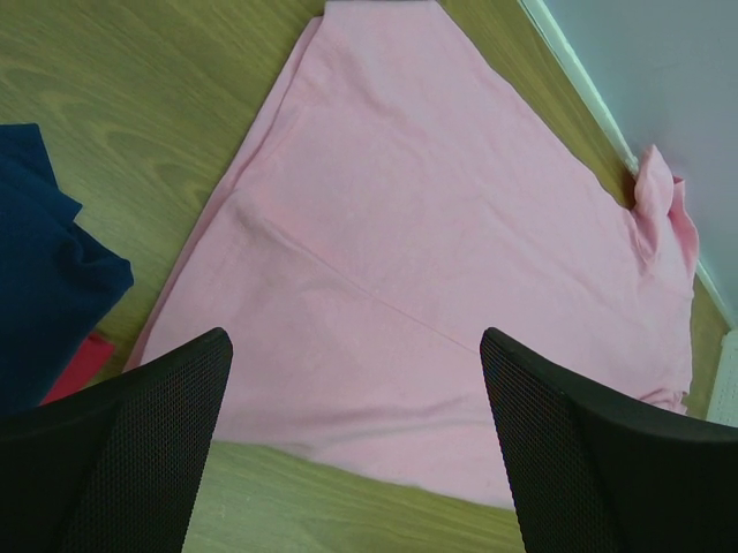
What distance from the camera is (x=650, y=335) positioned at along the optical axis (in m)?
0.550

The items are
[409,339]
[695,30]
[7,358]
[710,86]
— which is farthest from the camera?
[710,86]

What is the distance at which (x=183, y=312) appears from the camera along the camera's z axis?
0.247 metres

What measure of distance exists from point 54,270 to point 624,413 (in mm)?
161

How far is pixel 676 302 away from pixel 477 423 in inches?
14.99

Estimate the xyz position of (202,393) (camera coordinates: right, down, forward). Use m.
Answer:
(-0.047, 0.031, 0.124)

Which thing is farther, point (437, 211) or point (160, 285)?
point (437, 211)

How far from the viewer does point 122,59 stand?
0.750ft

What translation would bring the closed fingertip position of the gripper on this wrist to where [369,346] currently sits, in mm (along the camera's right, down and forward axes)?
(5, 26, 167)

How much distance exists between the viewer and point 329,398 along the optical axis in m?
0.299

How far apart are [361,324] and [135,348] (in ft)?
0.460

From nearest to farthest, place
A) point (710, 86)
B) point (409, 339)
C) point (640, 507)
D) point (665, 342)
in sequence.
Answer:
1. point (640, 507)
2. point (409, 339)
3. point (710, 86)
4. point (665, 342)

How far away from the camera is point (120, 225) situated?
230 mm

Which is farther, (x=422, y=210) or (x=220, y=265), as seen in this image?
(x=422, y=210)

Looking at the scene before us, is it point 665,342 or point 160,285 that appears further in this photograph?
point 665,342

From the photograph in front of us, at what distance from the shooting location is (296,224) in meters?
0.284

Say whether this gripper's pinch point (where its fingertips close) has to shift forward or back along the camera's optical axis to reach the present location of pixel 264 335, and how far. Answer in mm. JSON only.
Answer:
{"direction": "forward", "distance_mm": 125}

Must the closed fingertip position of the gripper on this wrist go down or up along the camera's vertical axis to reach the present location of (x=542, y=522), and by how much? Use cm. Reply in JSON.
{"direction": "down", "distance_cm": 3.3}

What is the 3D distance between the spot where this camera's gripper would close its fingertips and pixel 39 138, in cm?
13.4

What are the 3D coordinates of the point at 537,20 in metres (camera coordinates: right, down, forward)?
(0.154, -0.244, 0.416)

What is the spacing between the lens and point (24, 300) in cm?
13.9

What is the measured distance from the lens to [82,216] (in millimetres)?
220

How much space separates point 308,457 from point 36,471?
0.243 metres

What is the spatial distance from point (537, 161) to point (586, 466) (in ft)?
1.272

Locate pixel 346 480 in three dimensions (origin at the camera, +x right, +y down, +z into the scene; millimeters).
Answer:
(-18, 137, 310)

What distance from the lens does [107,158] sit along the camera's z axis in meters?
0.226

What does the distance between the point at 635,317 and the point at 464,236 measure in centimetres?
29.7
